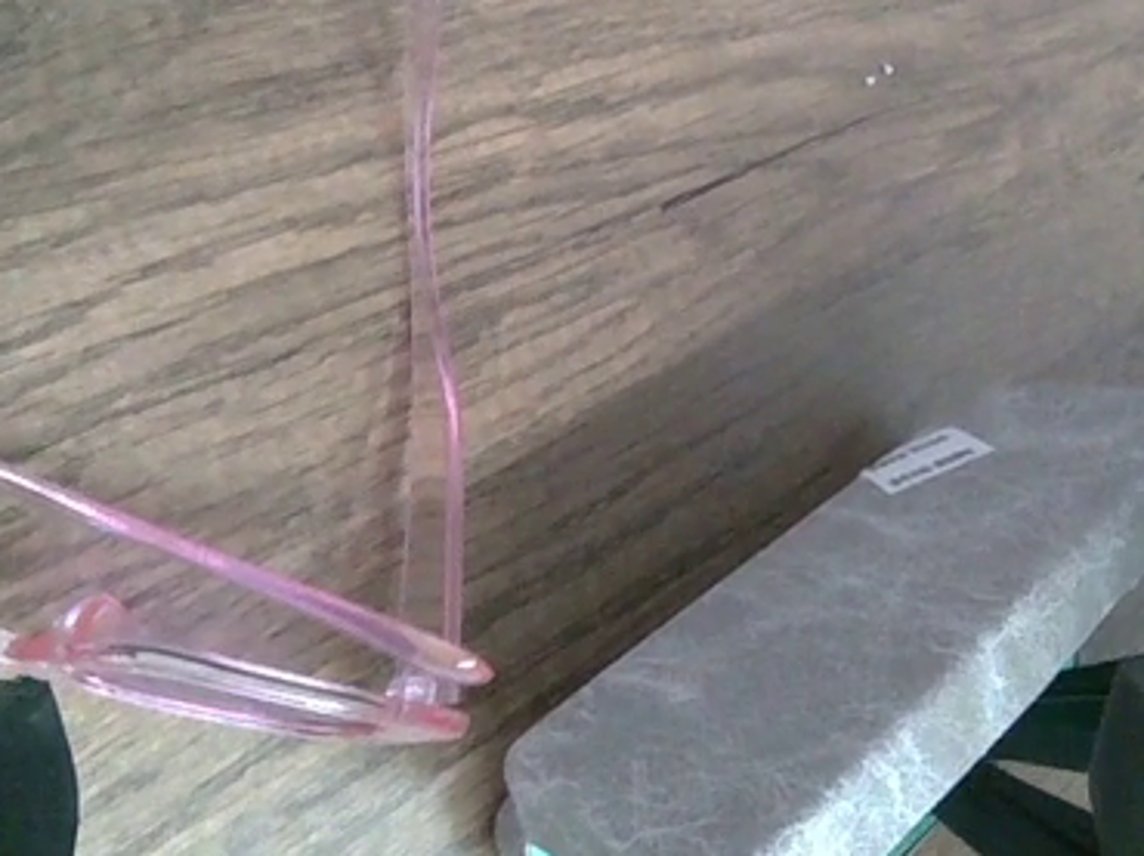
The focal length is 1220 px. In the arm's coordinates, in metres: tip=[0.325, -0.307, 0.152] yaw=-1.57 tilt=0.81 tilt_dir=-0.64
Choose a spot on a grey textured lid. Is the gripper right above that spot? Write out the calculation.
Grey textured lid: at (876, 635)
Going straight down, the gripper lands at: (157, 632)
Offset right in the picture: about 0.107 m
Offset up in the picture: about -0.001 m
Picture right, in the arm's axes = (cos(yaw), sin(yaw)) = (cos(-1.57), sin(-1.57)) = (0.001, -1.000)
Picture up, in the arm's axes = (-sin(yaw), cos(yaw)) = (1.000, 0.001)
Move = offset right * picture right + offset up * picture up = 0.107 * (0.001, -1.000) + (-0.001) * (1.000, 0.001) = (-0.001, -0.107) m
Target = tip + move = (0.325, -0.307) + (-0.001, -0.107) = (0.324, -0.414) m
Distance to move = sqrt((-0.001)^2 + (-0.107)^2) = 0.107 m
Lined up (within 0.02 m)? 0.107 >= 0.02, so no
